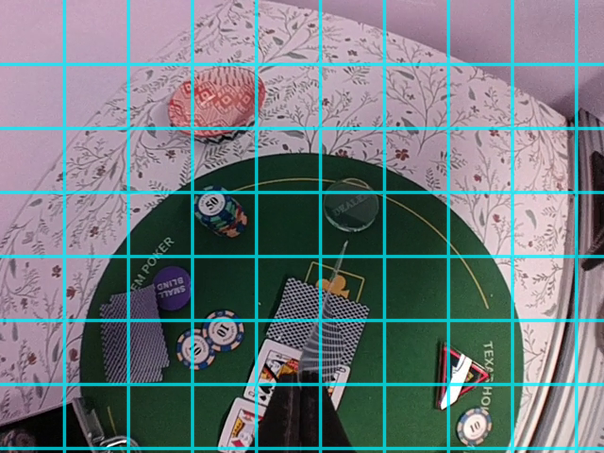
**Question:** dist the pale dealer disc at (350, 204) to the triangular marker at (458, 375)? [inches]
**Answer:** 8.3 inches

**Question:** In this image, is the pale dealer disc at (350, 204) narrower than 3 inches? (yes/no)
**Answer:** yes

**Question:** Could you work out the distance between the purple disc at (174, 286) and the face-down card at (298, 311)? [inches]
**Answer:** 5.1 inches

